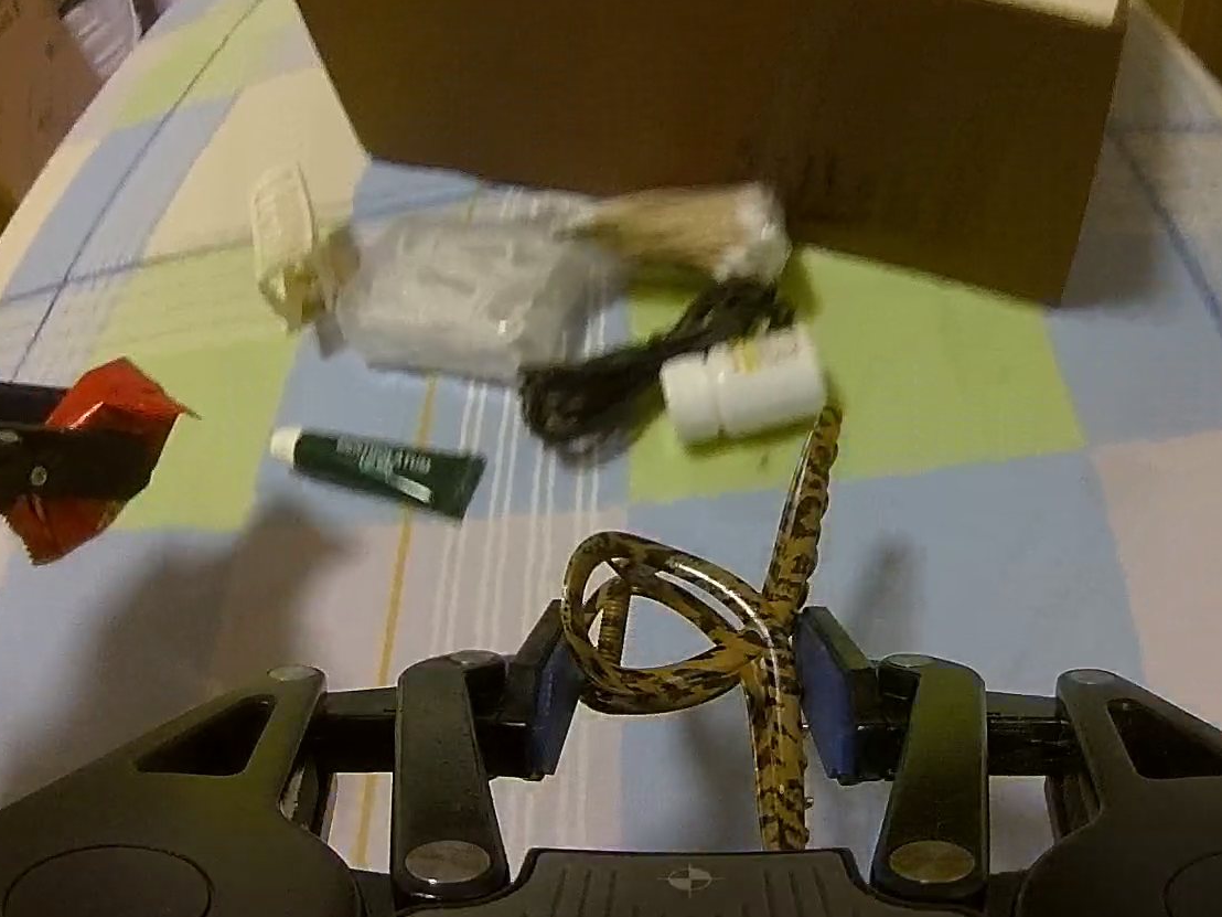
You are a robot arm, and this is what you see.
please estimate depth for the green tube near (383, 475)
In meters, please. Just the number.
0.266
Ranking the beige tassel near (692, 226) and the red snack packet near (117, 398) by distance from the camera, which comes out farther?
beige tassel
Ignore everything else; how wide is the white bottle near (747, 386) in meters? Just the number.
0.029
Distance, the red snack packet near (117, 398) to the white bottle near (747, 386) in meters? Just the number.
0.186
